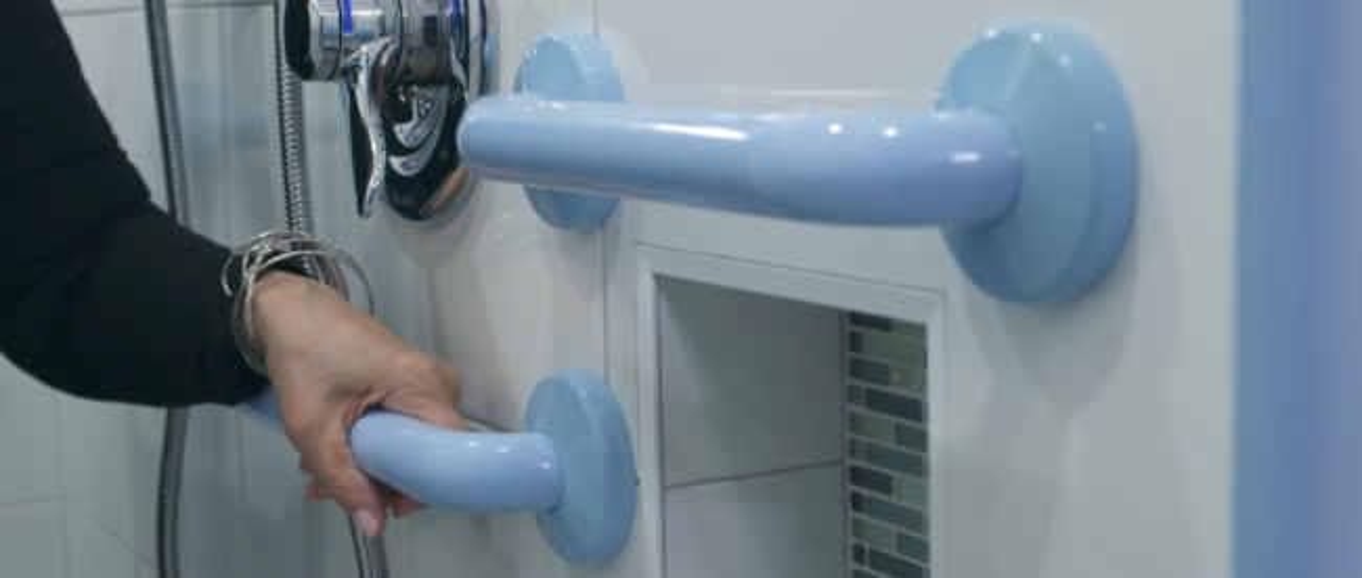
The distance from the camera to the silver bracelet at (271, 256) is 43 inches.
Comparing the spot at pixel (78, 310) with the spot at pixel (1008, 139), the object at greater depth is the spot at pixel (78, 310).
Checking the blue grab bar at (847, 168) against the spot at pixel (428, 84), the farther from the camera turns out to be the spot at pixel (428, 84).
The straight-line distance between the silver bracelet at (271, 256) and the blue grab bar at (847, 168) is 20 inches.
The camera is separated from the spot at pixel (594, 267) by 38 inches.
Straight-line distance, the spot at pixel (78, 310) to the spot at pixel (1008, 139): 26 inches.
